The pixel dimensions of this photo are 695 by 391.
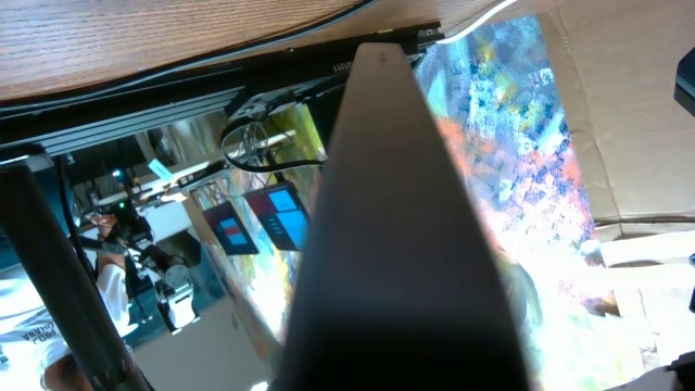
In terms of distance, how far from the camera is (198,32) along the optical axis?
0.623 ft

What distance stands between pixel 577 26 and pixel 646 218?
0.39 metres

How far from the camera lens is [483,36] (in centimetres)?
78.0

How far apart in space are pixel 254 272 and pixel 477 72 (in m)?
2.12

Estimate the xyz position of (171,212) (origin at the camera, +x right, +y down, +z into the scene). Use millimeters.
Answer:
(-1397, 125, 2770)

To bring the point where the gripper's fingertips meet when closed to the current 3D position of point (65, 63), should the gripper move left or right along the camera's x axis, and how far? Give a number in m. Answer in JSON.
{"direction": "left", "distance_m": 0.135}

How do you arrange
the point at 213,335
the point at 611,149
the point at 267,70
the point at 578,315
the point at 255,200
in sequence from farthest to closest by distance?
the point at 213,335 → the point at 255,200 → the point at 578,315 → the point at 611,149 → the point at 267,70

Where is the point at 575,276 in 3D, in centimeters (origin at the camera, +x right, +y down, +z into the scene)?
(54.6, 19.3, 84.2)

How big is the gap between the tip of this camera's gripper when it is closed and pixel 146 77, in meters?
0.20

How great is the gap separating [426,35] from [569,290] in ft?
2.57

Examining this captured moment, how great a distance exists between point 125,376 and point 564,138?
0.82 m

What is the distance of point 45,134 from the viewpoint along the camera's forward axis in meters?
0.20

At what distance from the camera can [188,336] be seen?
2.94 m

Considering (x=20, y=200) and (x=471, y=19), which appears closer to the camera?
(x=20, y=200)

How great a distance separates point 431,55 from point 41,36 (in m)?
0.89

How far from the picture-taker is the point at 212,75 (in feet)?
0.81

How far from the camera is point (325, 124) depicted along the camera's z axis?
30.9 cm

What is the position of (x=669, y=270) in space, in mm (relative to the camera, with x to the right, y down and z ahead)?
(629, 146, 684)

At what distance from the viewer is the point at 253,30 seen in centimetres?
21.8

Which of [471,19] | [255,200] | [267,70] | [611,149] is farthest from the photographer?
[255,200]

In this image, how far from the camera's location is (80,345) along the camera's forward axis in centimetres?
21.9

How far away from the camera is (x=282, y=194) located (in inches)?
67.77

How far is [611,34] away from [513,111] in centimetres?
22.7

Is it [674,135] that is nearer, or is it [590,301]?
[674,135]

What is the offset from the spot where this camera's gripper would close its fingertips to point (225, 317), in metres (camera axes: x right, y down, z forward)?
(-1.084, 1.036, 3.007)

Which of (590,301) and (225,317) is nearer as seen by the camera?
(590,301)

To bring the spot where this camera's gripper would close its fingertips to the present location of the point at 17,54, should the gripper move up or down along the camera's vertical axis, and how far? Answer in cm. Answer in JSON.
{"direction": "up", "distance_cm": 9.3}
